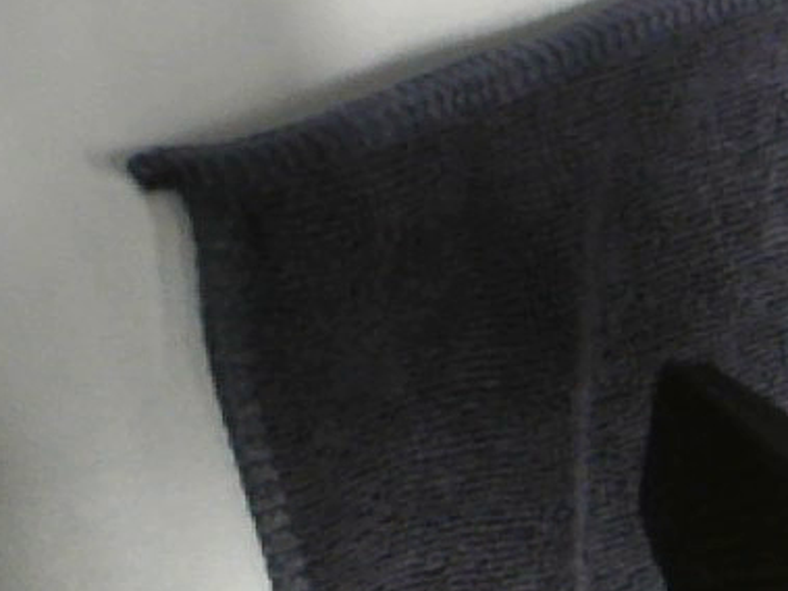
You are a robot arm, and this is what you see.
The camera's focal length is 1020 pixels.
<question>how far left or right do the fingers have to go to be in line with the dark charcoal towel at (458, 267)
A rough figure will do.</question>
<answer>In the left-right direction, the dark charcoal towel at (458, 267) is displaced from the claw by 2 centimeters right.</answer>
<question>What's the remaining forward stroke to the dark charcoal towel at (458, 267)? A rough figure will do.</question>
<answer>The axial distance from the jaws to the dark charcoal towel at (458, 267) is 2 centimeters.</answer>
